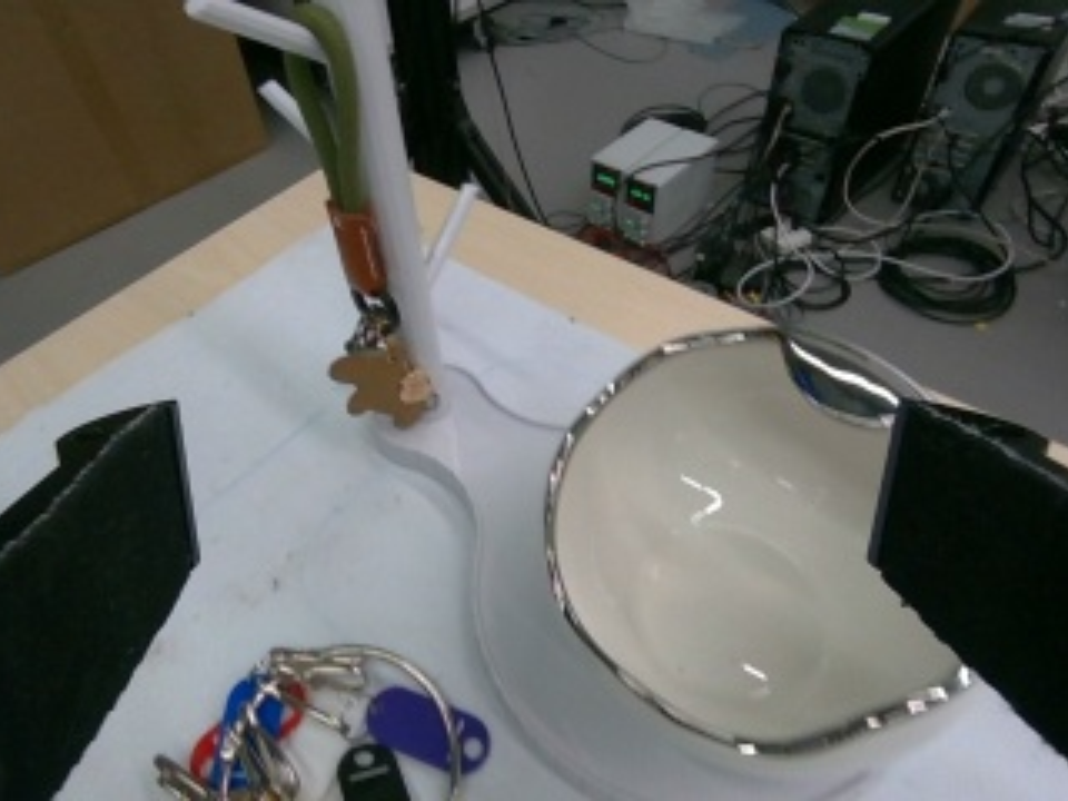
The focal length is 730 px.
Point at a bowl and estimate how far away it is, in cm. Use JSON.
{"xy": [722, 592], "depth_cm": 27.2}
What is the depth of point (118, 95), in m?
1.616
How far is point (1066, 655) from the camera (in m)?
0.069
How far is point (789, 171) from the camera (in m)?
1.422
